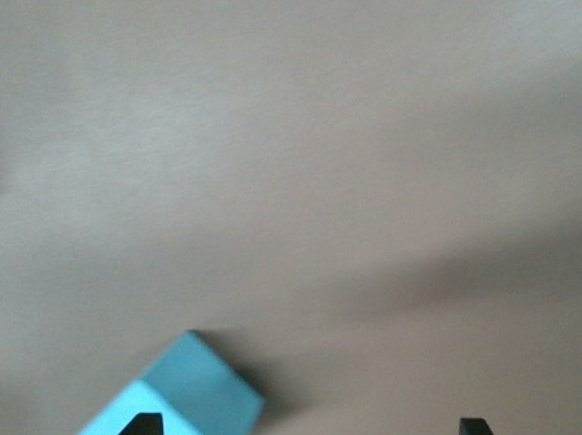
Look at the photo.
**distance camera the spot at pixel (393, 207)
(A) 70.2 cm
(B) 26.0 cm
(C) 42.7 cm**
(B)

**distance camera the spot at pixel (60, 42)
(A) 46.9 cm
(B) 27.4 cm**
(B)

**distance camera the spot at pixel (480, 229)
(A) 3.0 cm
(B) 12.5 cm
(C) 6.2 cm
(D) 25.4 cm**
(D)

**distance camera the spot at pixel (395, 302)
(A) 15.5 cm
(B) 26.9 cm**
(B)

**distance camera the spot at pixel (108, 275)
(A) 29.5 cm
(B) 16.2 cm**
(A)

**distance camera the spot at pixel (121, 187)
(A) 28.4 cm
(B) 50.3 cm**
(A)

